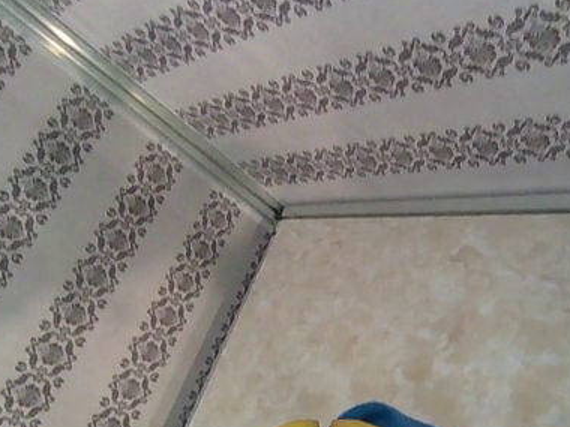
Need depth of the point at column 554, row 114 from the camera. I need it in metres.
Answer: 0.57 metres.
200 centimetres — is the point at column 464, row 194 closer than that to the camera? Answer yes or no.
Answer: Yes.
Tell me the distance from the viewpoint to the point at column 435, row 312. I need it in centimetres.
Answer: 67 centimetres.
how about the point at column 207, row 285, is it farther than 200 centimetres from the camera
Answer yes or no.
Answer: No.
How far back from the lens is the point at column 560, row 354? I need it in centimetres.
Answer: 54 centimetres.
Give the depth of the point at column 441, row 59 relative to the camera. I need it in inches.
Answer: 23 inches.
